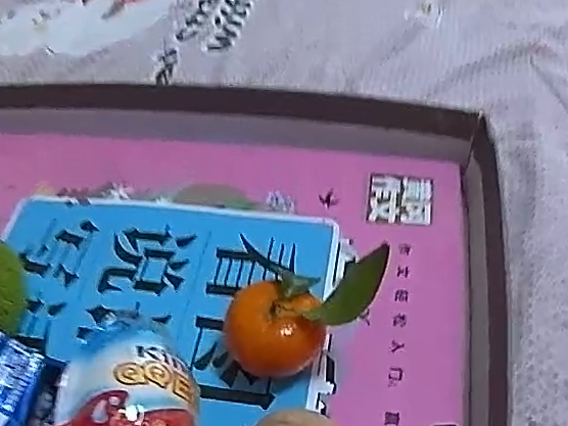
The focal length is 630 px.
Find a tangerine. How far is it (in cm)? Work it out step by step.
Pixel: (270, 336)
Edge pixels: (225, 315), (322, 348)
Size in the image = √((322 − 225)² + (348 − 315)²) = 102 px
Real size ≈ 3.8 cm
Distance from the camera = focal length × real size ÷ size in the image = 630 × 3.8 ÷ 102 = 23.5 cm
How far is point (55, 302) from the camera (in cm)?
26.4
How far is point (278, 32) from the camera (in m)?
0.394
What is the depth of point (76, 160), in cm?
32.0
